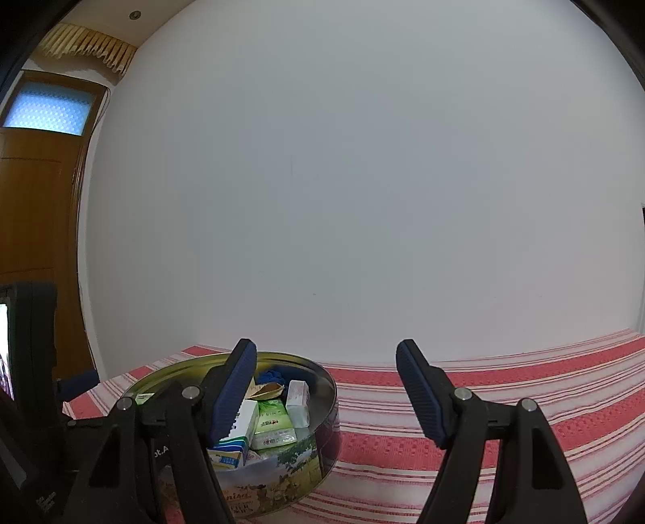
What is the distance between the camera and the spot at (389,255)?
45.8 centimetres
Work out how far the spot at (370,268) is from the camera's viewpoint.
47.4 centimetres
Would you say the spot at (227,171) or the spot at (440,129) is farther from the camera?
the spot at (227,171)
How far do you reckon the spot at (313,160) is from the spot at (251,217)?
19.2 centimetres
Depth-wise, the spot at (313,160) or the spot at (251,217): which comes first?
the spot at (313,160)
